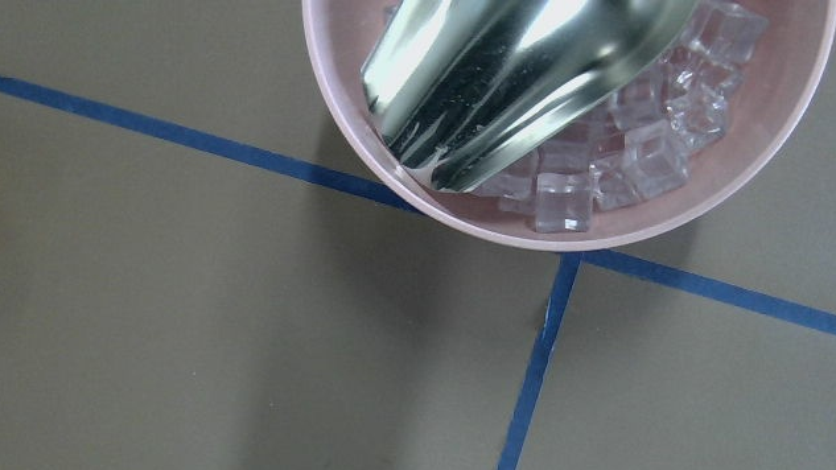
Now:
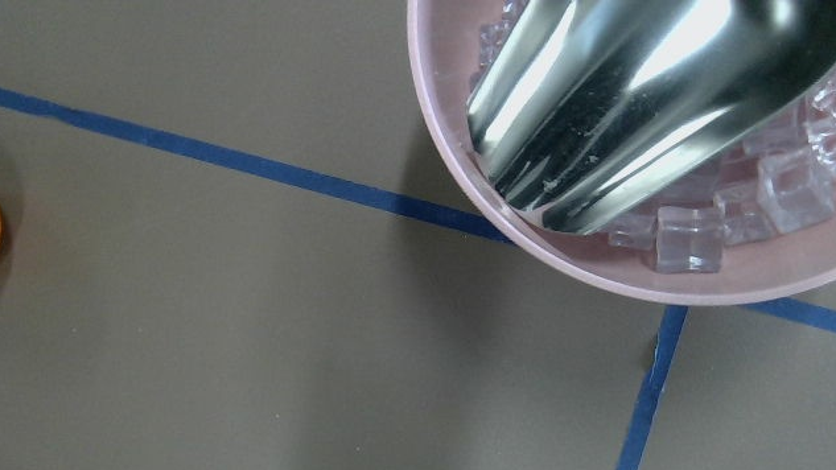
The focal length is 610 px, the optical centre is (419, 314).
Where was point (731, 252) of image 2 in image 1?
[604, 216]
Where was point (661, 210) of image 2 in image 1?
[540, 176]
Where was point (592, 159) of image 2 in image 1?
[478, 127]
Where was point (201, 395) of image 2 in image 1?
[121, 353]
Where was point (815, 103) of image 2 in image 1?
[676, 84]
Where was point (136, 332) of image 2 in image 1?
[58, 292]
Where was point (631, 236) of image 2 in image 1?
[516, 200]
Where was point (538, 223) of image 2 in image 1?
[430, 184]
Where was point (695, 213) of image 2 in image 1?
[570, 178]
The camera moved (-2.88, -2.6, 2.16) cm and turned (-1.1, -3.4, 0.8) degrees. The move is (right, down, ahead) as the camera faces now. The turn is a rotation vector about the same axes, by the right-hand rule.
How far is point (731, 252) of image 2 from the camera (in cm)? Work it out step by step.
Same point in image 1: (604, 216)
Lens distortion: small
With the camera's turn undone = (604, 216) rotated by (1.1, 3.4, -0.8) degrees = (643, 199)
Shift in x = 643 − 731 = -88 px
Pixels from centre = 643 − 419 = 224 px
Depth = (focal length × move right − pixels from centre × move ahead) ÷ shift = (610 × (-2.88) − 224 × 2.16) ÷ (-88) = (-1756.8 − 483.84) ÷ (-88) = -2240.64 ÷ (-88) = 25.5 cm
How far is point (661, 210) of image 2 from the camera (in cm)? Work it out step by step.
Same point in image 1: (540, 176)
Lens distortion: small
With the camera's turn undone = (540, 176) rotated by (1.1, 3.4, -0.8) degrees = (577, 160)
Shift in x = 577 − 661 = -84 px
Pixels from centre = 577 − 419 = 158 px
Depth = (focal length × move right − pixels from centre × move ahead) ÷ shift = (610 × (-2.88) − 158 × 2.16) ÷ (-84) = (-1756.8 − 341.28) ÷ (-84) = -2098.08 ÷ (-84) = 25.0 cm
